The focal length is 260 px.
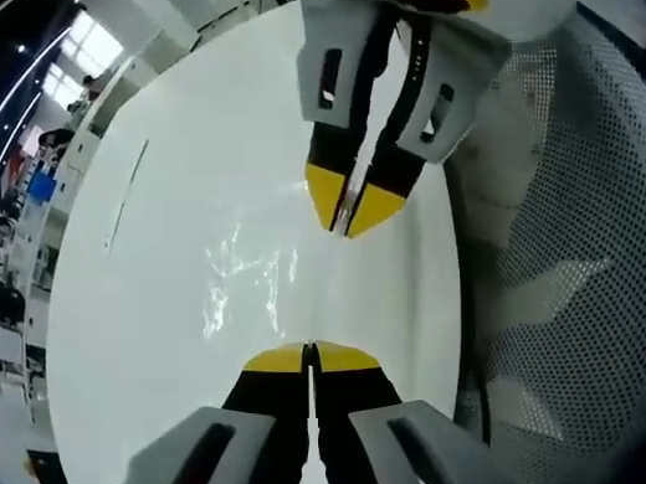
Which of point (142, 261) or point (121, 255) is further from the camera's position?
point (121, 255)

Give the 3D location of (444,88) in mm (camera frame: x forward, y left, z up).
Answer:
(86, -51, 61)

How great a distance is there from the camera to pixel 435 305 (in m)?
0.197

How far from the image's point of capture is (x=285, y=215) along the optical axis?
27.8cm

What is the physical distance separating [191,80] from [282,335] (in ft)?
2.240

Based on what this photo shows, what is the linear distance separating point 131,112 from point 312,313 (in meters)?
1.026

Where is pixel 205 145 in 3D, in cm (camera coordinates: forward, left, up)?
(38.4, 19.5, 15.9)

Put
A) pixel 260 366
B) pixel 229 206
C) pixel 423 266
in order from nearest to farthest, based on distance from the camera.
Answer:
pixel 260 366, pixel 423 266, pixel 229 206

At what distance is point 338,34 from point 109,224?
0.620 meters

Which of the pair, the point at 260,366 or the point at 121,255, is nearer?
the point at 260,366

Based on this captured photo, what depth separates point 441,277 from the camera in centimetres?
20.2

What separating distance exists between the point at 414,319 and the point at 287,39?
0.561 meters

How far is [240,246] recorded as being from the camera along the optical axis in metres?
0.287

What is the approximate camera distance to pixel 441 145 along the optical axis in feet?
0.339

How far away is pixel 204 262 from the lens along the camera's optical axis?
30.0cm

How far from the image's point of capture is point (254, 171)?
31.8 centimetres

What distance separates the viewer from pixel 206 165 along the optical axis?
0.363 meters

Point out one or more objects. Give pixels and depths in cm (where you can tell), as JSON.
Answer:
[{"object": "white table", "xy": [149, 294], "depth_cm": 32.3}, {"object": "perforated mesh panel", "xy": [596, 294]}, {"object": "clear plastic zip bag", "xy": [255, 276]}]
